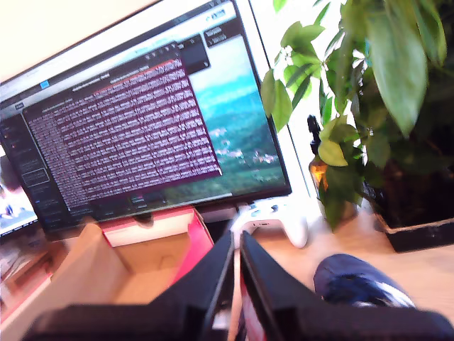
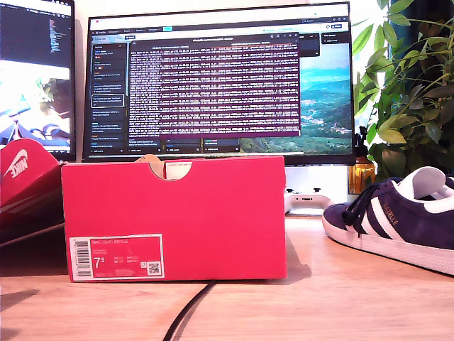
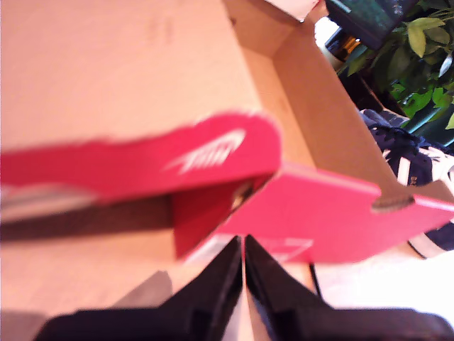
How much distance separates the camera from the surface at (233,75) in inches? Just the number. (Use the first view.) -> 18.2
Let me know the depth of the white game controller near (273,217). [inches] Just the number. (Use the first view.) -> 23.0
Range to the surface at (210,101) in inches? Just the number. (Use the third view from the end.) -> 19.1
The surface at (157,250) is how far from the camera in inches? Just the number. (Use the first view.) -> 23.5
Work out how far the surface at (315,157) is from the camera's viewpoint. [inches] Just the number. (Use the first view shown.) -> 22.0
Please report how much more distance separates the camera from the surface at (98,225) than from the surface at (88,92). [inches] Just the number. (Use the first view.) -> 3.5
